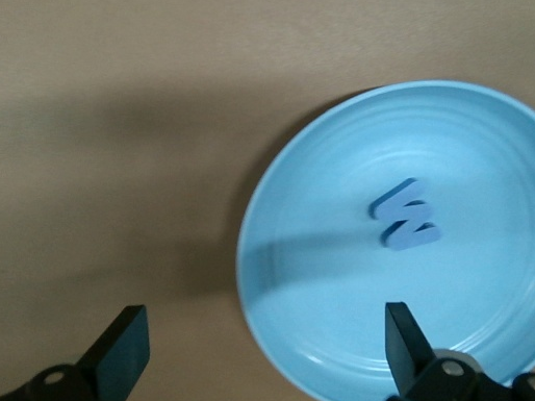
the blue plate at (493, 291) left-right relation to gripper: Right
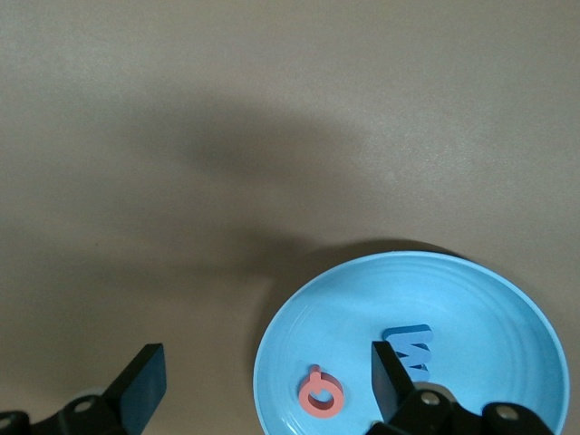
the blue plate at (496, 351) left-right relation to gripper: Right
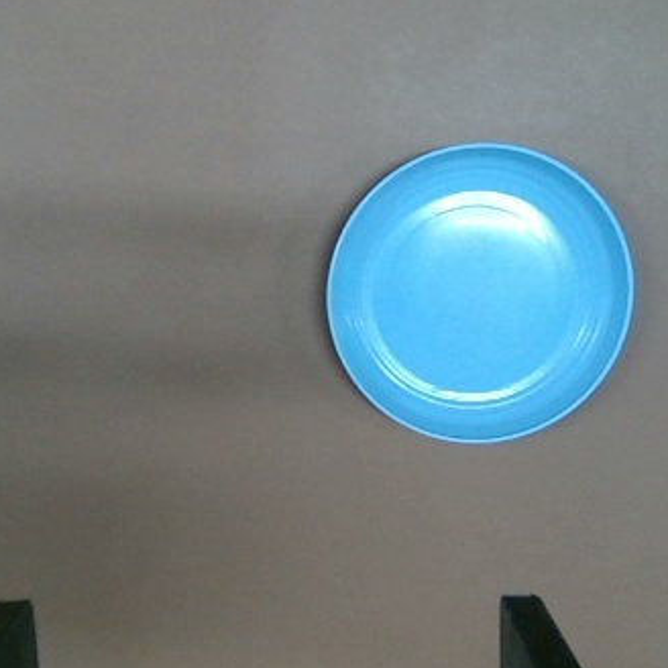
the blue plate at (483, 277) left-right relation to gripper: Right
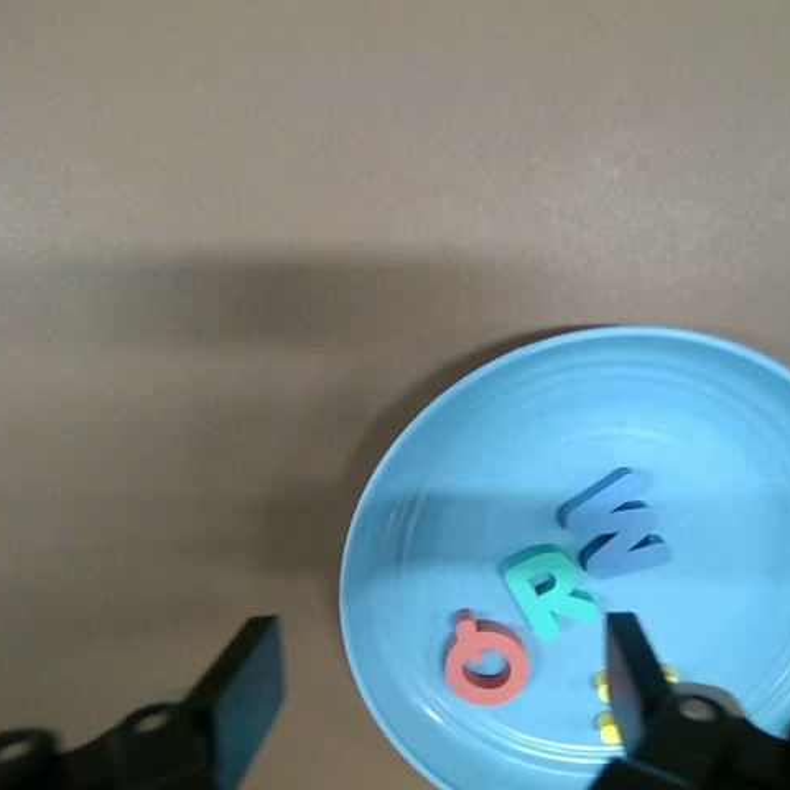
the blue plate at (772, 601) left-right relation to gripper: Right
